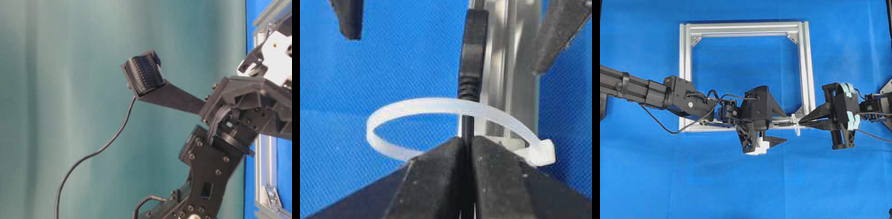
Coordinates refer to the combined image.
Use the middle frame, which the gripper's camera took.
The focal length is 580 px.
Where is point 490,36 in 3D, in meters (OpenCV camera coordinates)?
(0.018, -0.029, 0.231)

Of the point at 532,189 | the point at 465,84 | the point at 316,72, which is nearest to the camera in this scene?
the point at 532,189

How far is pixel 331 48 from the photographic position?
0.263 m

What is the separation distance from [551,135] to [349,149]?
84mm

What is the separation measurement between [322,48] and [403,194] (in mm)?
172

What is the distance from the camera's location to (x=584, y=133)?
23.9cm

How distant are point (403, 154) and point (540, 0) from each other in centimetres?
9.2

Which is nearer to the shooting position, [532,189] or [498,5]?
[532,189]

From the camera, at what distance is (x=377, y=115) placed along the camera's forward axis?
0.163m

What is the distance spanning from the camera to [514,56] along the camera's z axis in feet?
0.741

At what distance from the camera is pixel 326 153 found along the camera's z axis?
0.787 ft

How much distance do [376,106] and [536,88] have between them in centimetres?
7.1

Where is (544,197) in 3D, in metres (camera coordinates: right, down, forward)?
(0.017, 0.015, 0.099)

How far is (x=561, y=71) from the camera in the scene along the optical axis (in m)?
0.253

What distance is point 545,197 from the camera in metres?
0.099

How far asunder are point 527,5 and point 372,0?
3.06 inches

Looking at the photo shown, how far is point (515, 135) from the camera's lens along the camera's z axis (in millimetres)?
207

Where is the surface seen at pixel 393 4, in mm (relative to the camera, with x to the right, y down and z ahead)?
(-24, -49, 273)

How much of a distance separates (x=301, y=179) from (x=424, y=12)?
0.094 meters

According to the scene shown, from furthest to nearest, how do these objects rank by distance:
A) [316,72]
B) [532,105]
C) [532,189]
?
1. [316,72]
2. [532,105]
3. [532,189]

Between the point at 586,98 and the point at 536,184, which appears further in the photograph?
the point at 586,98

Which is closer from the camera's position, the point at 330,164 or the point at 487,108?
the point at 487,108

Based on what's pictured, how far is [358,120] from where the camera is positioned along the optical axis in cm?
24.6
